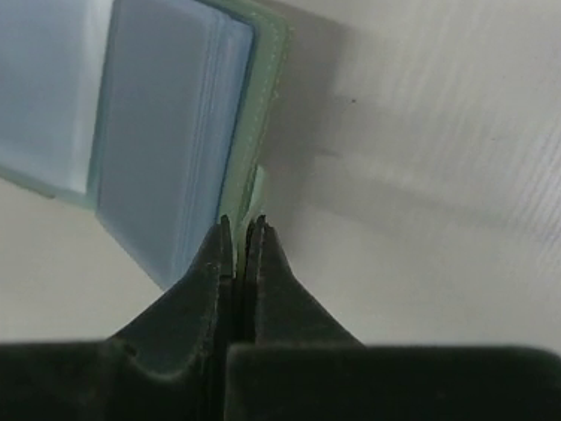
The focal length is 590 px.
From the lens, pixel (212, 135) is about 7 in away.
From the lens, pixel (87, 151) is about 9 in away.
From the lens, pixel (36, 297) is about 11 in away.
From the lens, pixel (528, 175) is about 7 in away.
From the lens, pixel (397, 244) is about 8 in away.
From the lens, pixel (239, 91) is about 6 in away.
